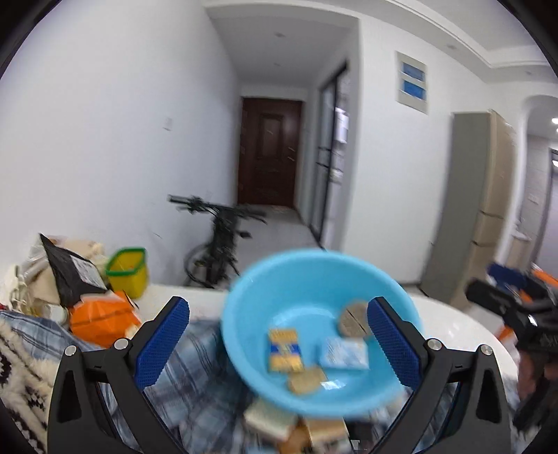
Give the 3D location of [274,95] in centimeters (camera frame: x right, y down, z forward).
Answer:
(-7.1, -266.1, 343.5)

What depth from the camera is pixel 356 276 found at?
15.49 inches

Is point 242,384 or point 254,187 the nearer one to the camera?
point 242,384

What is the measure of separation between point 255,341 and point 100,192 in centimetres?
76.7

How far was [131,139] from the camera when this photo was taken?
730 mm

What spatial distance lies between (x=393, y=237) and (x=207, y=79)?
2209 millimetres

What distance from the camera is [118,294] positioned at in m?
0.334

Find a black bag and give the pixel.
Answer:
(72, 271)

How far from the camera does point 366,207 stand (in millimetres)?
1553

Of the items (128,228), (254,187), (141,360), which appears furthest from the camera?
(254,187)

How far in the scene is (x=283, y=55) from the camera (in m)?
2.046

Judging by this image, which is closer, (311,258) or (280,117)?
(311,258)

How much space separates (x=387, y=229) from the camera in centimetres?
162.6

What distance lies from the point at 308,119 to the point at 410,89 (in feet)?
7.932

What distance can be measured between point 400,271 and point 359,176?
3.321ft

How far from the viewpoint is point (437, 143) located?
52.66 inches

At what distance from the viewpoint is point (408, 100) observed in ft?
3.981

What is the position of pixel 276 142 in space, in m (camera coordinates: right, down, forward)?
(-0.045, -1.785, 3.829)
